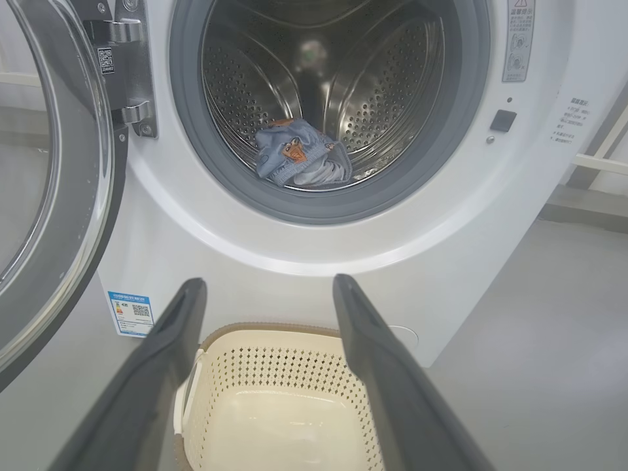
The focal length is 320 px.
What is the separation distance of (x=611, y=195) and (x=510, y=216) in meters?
1.48

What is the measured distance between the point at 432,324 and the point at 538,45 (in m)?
0.40

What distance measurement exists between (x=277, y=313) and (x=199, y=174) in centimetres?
24.7

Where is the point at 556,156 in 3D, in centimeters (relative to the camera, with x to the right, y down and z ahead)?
(26.9, -8.8, 37.6)

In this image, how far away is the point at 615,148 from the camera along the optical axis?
1.29 metres

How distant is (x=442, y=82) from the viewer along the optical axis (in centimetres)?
36.2

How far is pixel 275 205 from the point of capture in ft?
1.35

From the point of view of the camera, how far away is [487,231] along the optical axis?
432mm

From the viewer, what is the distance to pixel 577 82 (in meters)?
0.33

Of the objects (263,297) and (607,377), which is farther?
(607,377)

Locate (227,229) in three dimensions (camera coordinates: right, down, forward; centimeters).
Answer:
(-11.7, -0.8, 42.6)

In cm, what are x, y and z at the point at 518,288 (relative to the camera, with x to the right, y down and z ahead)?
(55.6, 14.5, 93.2)

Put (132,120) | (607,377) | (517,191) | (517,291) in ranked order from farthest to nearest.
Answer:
(517,291), (607,377), (517,191), (132,120)

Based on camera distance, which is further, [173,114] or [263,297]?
[263,297]

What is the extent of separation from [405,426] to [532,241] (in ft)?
4.34

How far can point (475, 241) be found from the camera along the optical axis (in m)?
0.44

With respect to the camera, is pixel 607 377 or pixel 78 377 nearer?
pixel 78 377

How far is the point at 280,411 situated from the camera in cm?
51.6

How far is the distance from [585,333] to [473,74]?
0.81 metres

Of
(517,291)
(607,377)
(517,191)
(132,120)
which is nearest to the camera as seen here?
(132,120)

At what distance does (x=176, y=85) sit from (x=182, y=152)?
0.07m

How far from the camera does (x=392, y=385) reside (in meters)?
0.07

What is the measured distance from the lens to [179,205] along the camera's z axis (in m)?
0.40
